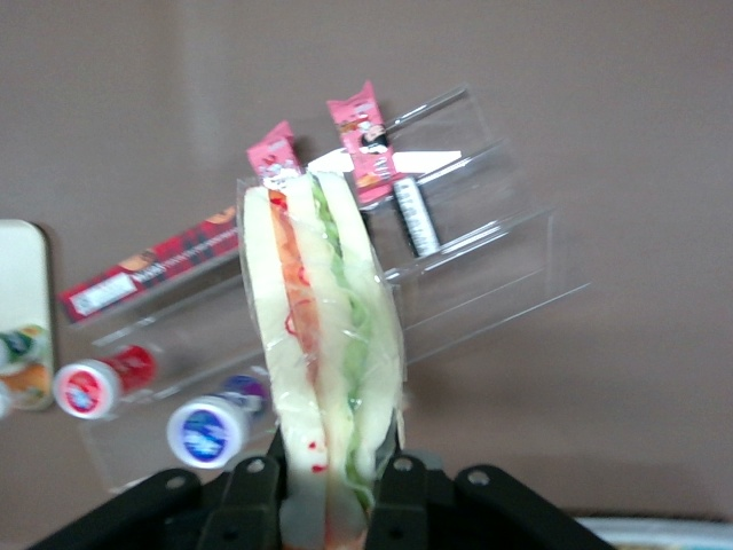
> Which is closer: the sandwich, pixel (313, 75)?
sandwich
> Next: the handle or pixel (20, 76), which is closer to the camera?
not in frame
